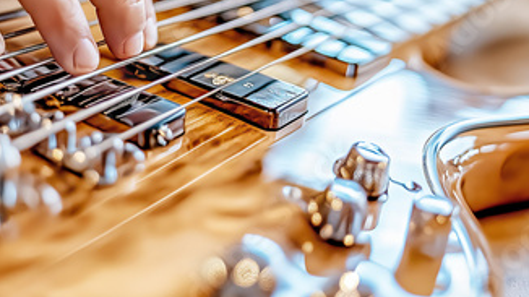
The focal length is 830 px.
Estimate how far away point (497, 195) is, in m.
0.323
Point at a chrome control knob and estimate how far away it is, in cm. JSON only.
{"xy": [425, 244], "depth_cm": 25.3}
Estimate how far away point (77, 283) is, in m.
0.225
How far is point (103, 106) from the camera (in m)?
0.281
